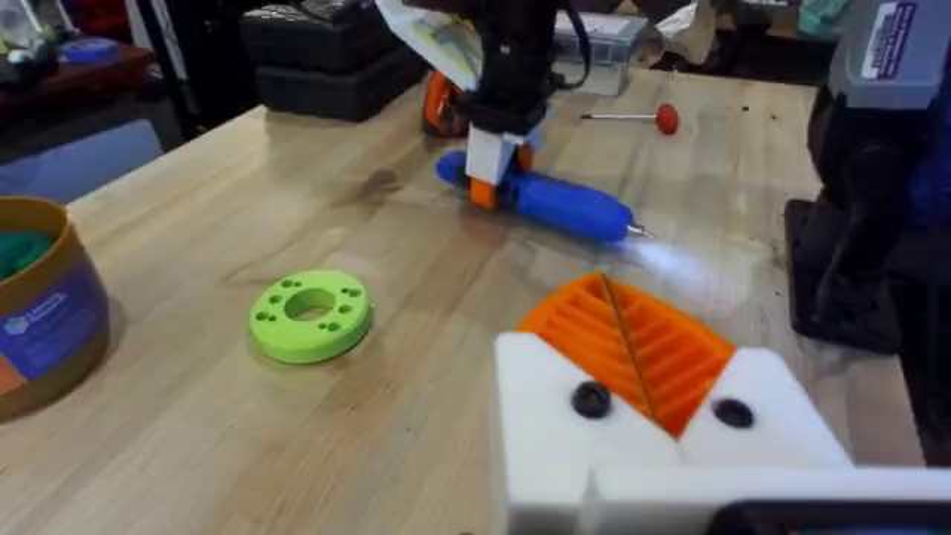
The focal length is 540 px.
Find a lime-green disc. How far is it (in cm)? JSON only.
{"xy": [312, 312], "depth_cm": 42.4}
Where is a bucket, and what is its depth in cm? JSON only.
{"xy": [54, 302], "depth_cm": 33.7}
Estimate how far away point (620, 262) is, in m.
0.477
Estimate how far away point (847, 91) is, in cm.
33.6
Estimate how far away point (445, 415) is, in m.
0.349
